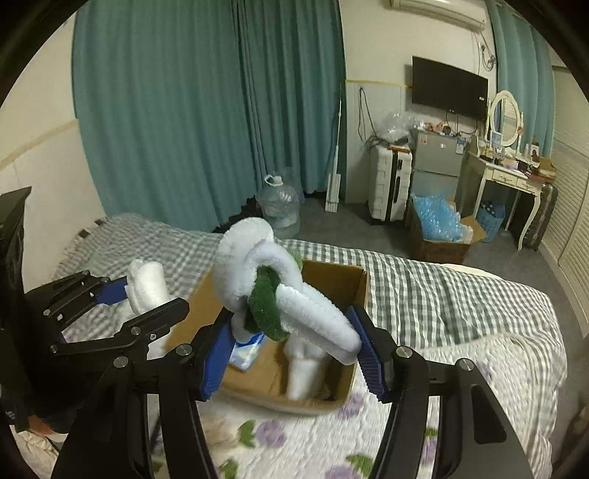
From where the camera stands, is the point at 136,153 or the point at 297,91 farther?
the point at 297,91

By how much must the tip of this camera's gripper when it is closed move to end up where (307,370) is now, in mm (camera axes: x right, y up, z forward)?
(17, -124, 137)

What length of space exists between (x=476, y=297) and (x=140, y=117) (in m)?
1.47

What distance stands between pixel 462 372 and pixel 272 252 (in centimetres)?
8.8

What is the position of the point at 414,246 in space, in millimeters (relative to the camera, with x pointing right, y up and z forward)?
(823, 10, 1397)

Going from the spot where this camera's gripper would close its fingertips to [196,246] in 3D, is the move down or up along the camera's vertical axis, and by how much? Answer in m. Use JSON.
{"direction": "up", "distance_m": 0.040}

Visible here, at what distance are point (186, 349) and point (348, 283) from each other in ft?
0.89

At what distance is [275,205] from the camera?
60.95 inches

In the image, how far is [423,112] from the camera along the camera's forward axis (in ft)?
4.52

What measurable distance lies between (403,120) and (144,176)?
178.2cm

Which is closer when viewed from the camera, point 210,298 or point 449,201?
point 210,298

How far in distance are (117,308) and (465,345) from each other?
0.66m

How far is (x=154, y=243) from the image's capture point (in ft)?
1.88

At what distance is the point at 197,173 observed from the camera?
1.38 m

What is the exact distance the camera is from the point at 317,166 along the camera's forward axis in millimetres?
2031

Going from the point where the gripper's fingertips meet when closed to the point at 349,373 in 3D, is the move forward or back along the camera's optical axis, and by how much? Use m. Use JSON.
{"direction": "forward", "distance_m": 0.075}

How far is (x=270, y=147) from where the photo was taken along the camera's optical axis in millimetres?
1990

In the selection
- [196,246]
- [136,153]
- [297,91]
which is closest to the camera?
[196,246]

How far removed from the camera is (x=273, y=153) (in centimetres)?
202.6

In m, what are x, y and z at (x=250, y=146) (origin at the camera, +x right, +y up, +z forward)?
(-0.413, 0.956, 1.966)

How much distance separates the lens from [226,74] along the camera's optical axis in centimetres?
138.0

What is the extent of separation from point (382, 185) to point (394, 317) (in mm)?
1375

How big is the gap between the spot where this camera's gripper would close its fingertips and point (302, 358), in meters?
0.18

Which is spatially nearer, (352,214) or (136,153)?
(136,153)

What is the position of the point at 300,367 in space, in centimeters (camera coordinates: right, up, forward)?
(0.8, -15.7, 26.9)

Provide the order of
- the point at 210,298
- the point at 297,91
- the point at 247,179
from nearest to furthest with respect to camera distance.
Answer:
the point at 210,298 < the point at 297,91 < the point at 247,179

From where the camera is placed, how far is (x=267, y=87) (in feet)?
5.41
